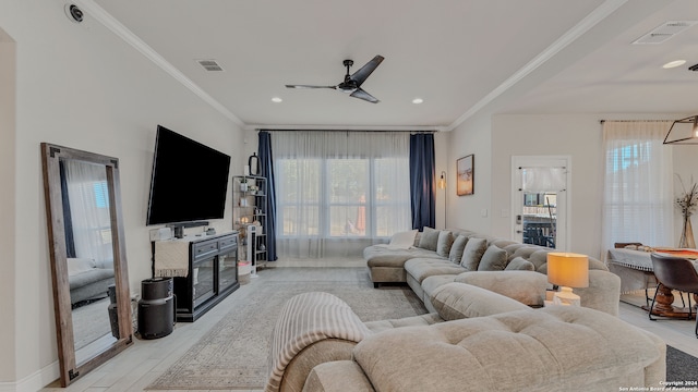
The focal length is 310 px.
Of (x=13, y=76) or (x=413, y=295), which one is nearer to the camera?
(x=13, y=76)

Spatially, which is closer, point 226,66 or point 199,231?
point 226,66

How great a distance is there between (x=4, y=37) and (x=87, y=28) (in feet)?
2.23

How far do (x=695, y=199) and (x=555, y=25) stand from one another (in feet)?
12.7

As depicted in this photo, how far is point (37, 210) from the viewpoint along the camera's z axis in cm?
208

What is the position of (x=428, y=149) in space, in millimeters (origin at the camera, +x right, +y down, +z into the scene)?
(1573, -922, 6184)

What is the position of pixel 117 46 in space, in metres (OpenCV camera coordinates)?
(-2.09, -1.35, 2.80)

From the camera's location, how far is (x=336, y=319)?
1140mm

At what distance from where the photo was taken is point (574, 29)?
2.73 meters

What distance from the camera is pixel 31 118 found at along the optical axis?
2053 millimetres

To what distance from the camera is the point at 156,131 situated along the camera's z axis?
10.7 feet

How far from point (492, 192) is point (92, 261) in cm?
468

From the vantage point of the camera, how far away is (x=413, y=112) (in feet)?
17.4

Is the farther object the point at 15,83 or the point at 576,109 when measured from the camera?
the point at 576,109

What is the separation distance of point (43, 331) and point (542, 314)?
9.66ft

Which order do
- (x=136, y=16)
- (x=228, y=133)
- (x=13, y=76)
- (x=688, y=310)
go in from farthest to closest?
(x=228, y=133) → (x=688, y=310) → (x=136, y=16) → (x=13, y=76)

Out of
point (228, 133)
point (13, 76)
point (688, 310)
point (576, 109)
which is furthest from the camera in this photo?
point (228, 133)

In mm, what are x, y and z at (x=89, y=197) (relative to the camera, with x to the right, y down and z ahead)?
(-2060, 13, 2473)

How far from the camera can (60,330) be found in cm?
211

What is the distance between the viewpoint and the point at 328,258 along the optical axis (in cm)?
620

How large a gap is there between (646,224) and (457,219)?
263 centimetres

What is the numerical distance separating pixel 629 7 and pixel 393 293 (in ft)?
12.1

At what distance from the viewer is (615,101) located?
12.9 feet
